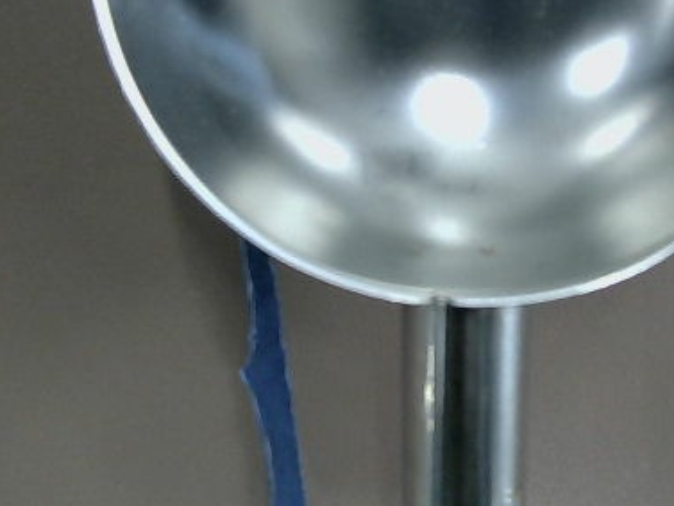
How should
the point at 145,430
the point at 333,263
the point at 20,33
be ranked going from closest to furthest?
the point at 333,263, the point at 20,33, the point at 145,430

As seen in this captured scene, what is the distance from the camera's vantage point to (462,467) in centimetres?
11.2

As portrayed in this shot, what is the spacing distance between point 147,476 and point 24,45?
91mm

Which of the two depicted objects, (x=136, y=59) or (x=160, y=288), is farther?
(x=160, y=288)

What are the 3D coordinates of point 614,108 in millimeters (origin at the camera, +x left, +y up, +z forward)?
(-46, 24, 135)

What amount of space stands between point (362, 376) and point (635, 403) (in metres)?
0.06

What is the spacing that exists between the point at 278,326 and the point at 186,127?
0.06 metres

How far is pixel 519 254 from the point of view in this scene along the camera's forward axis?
12.2 cm

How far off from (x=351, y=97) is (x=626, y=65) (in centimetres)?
4.7

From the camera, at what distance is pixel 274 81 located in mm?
134

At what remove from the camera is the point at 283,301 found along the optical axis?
16.7cm

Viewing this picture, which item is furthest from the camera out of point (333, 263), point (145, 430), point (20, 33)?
point (145, 430)

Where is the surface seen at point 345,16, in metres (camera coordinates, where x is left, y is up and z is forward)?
(-0.001, 0.040, 0.138)

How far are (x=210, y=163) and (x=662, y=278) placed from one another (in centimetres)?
9.5

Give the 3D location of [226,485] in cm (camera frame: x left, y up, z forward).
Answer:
(2.3, -4.9, 18.0)

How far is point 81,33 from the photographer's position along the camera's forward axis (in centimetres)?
15.2

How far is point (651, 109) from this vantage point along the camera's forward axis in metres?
0.13

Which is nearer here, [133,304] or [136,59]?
[136,59]

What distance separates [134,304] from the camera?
168 millimetres

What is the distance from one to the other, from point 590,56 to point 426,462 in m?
0.07

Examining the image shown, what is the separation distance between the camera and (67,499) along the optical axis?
0.600 ft

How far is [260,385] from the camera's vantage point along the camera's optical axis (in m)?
0.17
